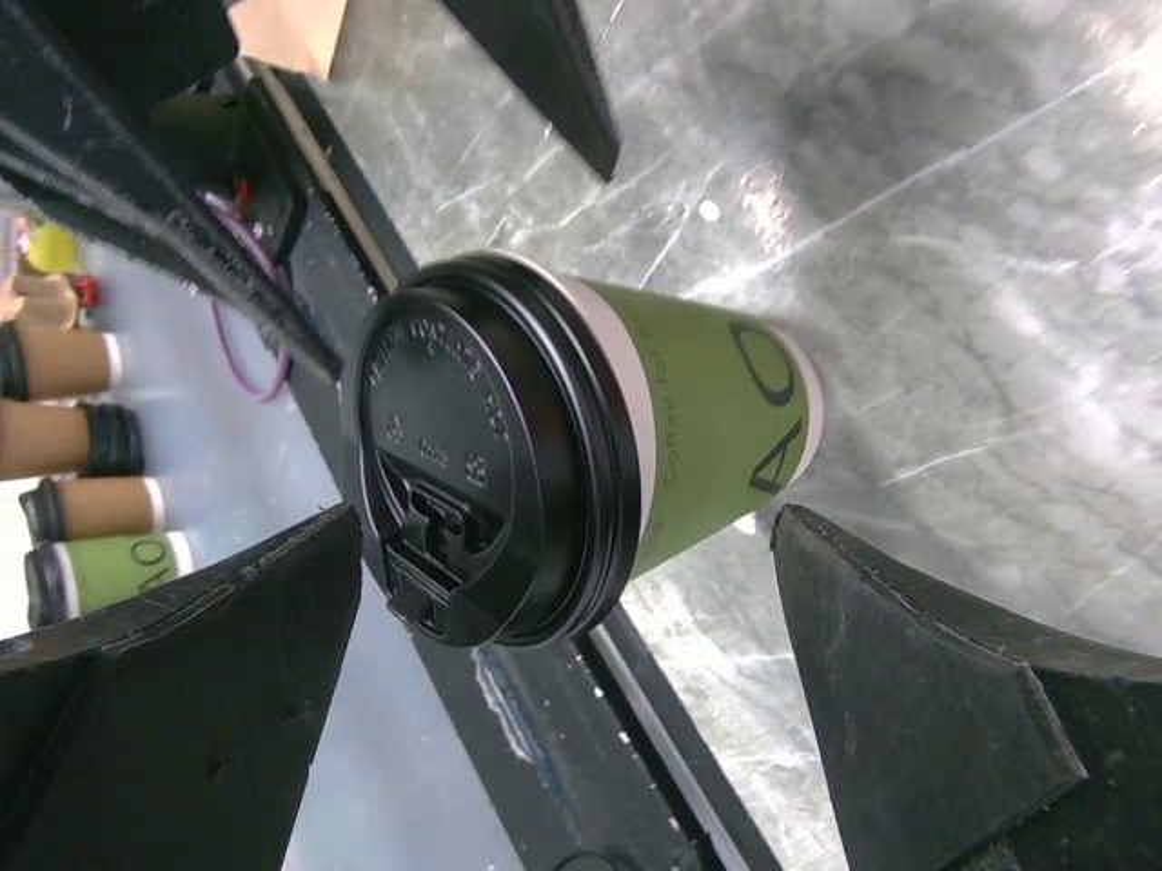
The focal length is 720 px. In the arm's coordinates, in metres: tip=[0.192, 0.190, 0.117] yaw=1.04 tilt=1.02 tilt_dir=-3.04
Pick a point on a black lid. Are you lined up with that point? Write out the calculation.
Black lid: at (494, 454)
Where the gripper would land if it went straight down: (569, 519)
Offset right in the image ≈ -0.003 m
Offset up in the image ≈ 0.015 m
Image right, in the arm's axes = (cos(yaw), sin(yaw)) = (cos(1.04), sin(1.04)) = (0.506, 0.862)
Image up, in the arm's axes = (-sin(yaw), cos(yaw)) = (-0.862, 0.506)
Move = offset right · image right + offset up · image up = -0.003 · (0.506, 0.862) + 0.015 · (-0.862, 0.506) = (-0.014, 0.005) m
Goal = tip + move = (0.192, 0.190) + (-0.014, 0.005) = (0.178, 0.195) m
Distance to move = √((-0.014)² + 0.005²) = 0.015 m
Lined up (within 0.02 m)? 0.015 < 0.02, so yes
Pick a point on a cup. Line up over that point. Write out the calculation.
Cup: at (554, 430)
Where the gripper would land if it went straight down: (569, 519)
Offset right in the image ≈ 0.010 m (as if seen from straight overhead; perspective puts the point's pixel left of the landing spot)
Offset up in the image ≈ 0.020 m
Image right, in the arm's axes = (cos(yaw), sin(yaw)) = (cos(1.04), sin(1.04)) = (0.506, 0.862)
Image up, in the arm's axes = (-sin(yaw), cos(yaw)) = (-0.862, 0.506)
Move = offset right · image right + offset up · image up = 0.010 · (0.506, 0.862) + 0.020 · (-0.862, 0.506) = (-0.012, 0.019) m
Goal = tip + move = (0.192, 0.190) + (-0.012, 0.019) = (0.180, 0.209) m
Distance to move = √((-0.012)² + 0.019²) = 0.022 m
Lined up before the move (within 0.02 m)? 0.022 ≥ 0.02, so no
